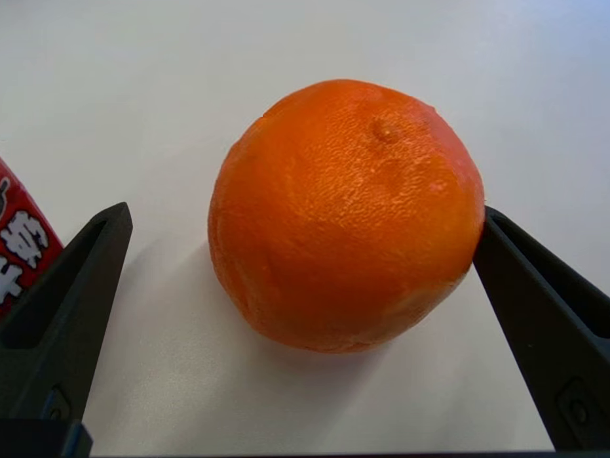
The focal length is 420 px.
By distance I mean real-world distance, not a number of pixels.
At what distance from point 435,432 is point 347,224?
9.5cm

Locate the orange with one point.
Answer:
(344,214)

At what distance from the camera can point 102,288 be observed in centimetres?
9.2

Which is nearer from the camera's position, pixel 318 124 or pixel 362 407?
pixel 318 124

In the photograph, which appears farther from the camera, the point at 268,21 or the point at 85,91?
the point at 268,21

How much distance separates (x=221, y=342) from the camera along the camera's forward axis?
14.2 centimetres

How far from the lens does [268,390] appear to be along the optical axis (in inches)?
5.42

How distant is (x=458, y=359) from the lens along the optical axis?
0.515ft

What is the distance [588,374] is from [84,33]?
227 mm

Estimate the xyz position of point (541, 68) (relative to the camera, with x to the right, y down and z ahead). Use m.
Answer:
(0.132, -0.090, 0.249)

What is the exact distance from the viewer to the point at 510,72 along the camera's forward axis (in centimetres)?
24.1

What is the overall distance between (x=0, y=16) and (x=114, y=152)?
10.0 centimetres

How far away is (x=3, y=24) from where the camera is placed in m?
0.187

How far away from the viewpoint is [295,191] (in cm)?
8.4

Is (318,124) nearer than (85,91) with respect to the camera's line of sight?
Yes

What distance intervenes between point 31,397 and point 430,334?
0.434 feet

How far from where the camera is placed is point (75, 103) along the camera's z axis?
6.87 inches

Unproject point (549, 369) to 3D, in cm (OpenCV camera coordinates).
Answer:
(4.8, 2.8, 8.7)
